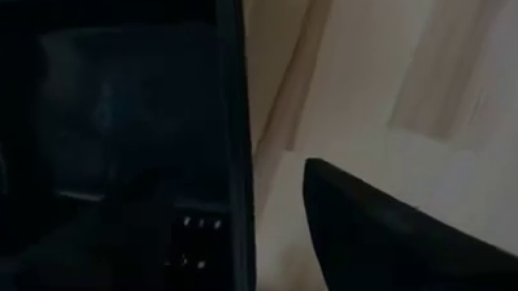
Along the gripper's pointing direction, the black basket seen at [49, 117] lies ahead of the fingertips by 133 millimetres.
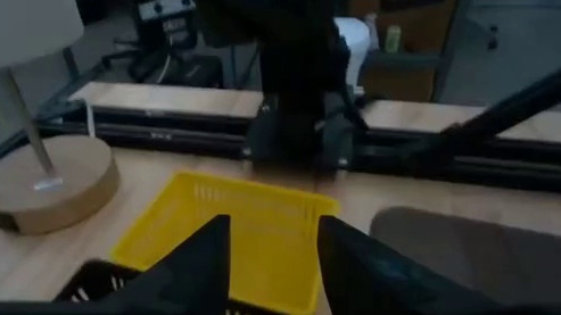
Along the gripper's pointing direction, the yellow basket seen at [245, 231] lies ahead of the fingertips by 224 millimetres.
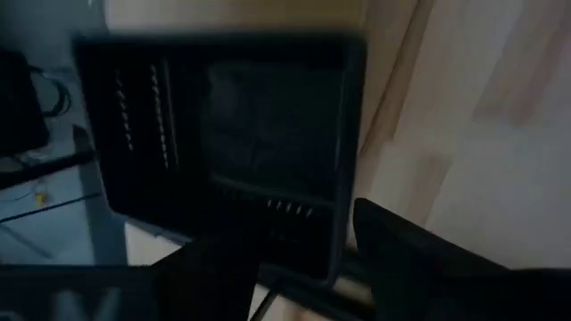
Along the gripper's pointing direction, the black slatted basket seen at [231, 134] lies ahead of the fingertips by 138 millimetres.
